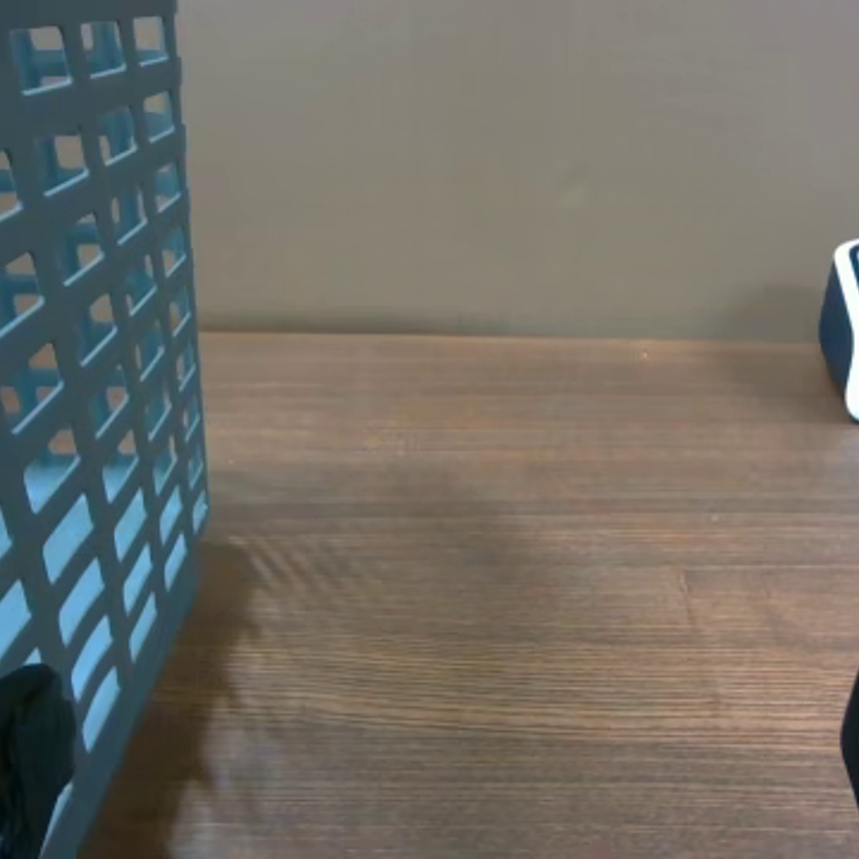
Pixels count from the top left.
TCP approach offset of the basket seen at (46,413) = 4.0in
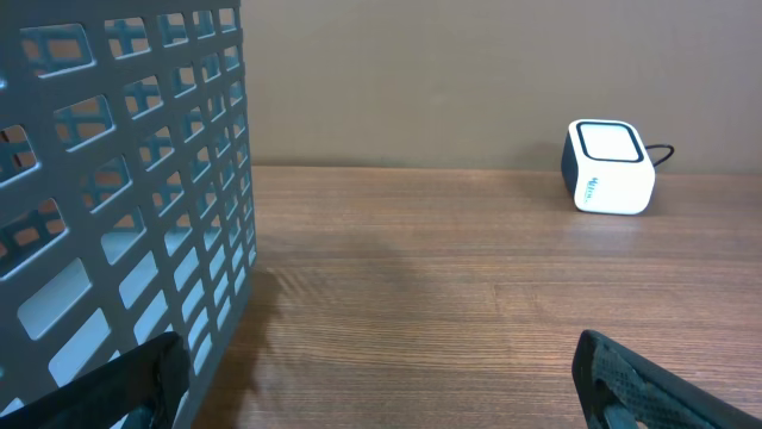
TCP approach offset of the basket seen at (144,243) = 2.9in
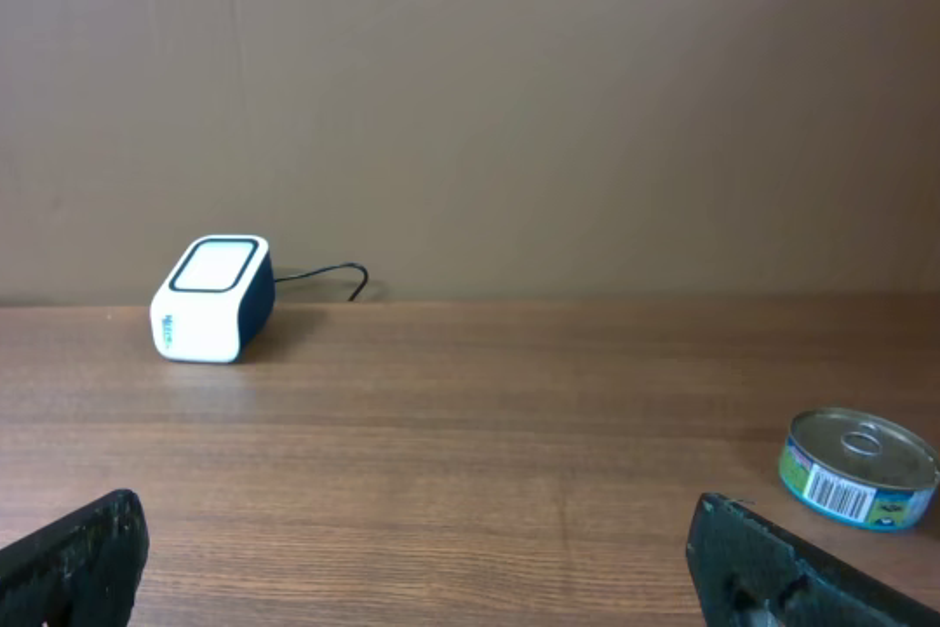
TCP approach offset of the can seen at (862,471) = 7.4in
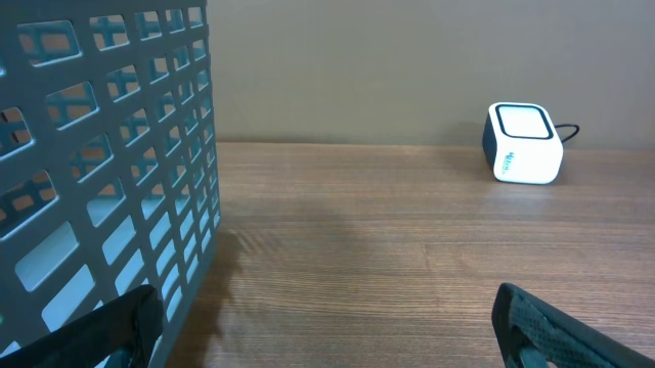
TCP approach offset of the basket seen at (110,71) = 3.3in
